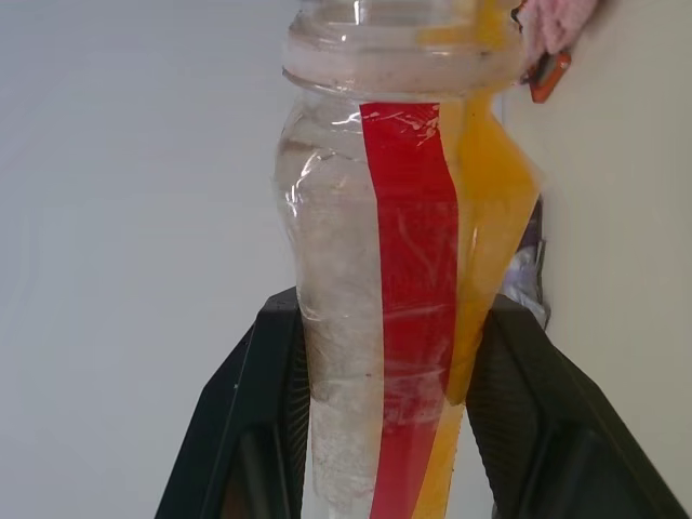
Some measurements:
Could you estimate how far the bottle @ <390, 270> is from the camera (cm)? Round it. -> approx. 7 centimetres
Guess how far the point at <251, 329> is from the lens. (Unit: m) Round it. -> approx. 0.08 metres
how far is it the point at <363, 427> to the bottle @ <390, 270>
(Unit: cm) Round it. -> approx. 4 centimetres
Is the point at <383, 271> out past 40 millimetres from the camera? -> yes
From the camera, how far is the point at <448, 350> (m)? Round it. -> approx. 0.08 metres
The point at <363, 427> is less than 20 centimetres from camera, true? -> yes
